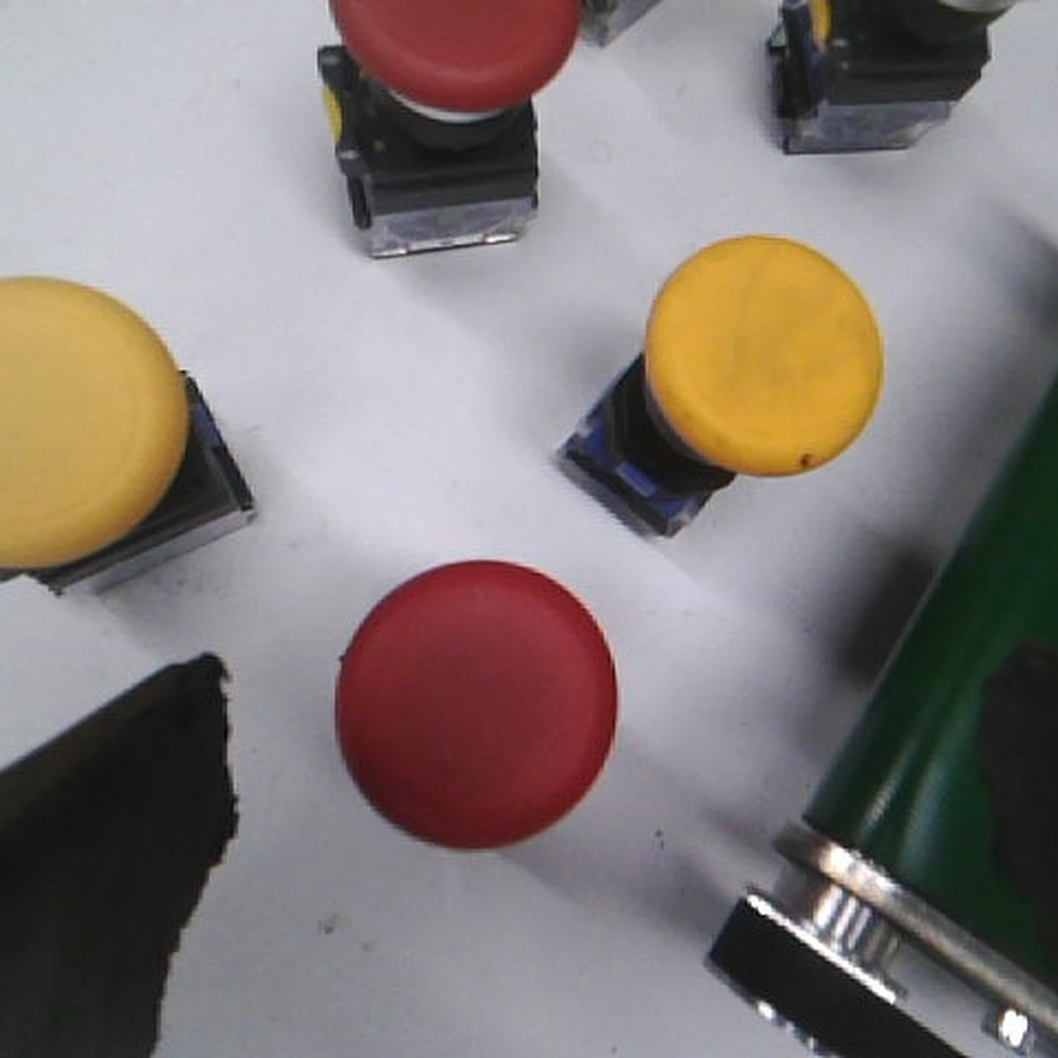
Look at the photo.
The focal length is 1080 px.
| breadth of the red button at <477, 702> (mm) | 38 |
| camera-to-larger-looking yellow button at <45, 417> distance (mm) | 141 |
